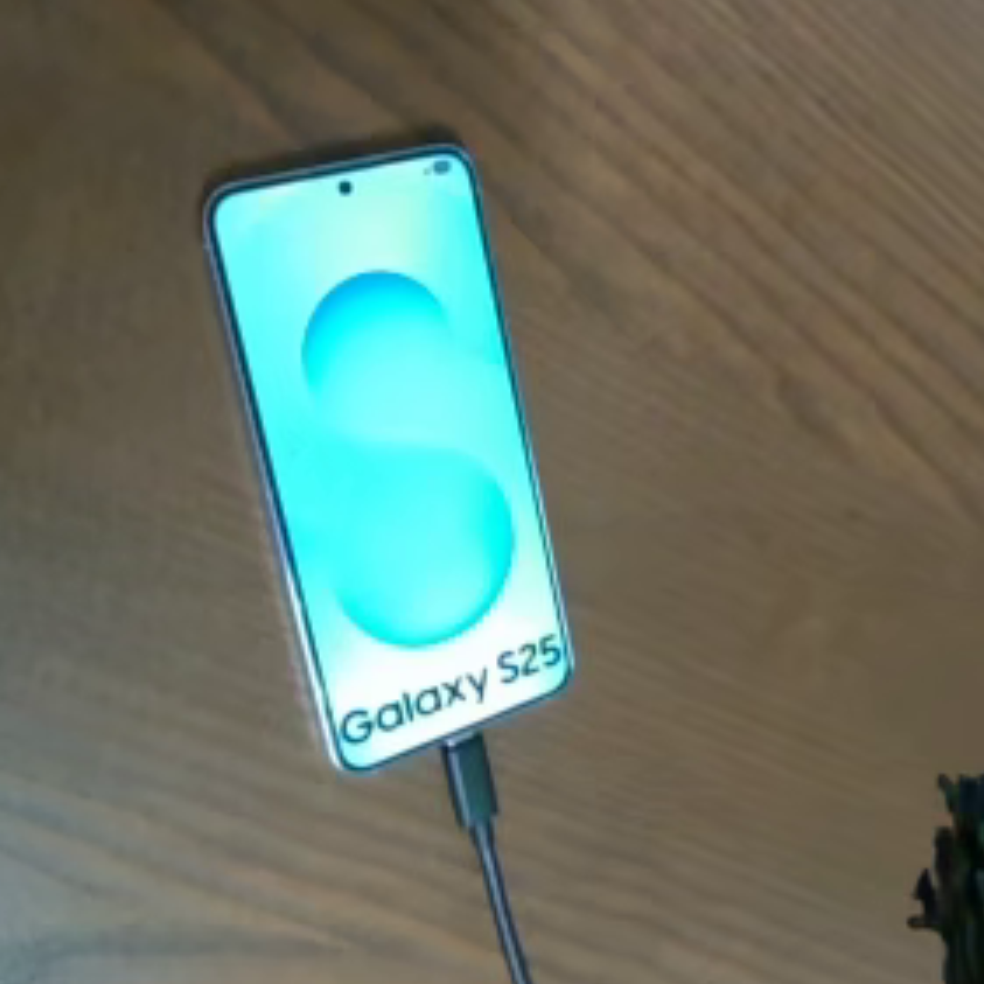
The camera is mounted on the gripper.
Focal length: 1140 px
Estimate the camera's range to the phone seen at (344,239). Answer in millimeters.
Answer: Somewhere near 268 mm.
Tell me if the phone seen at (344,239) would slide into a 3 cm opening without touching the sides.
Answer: no
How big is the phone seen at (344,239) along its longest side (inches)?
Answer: close to 5.7 in
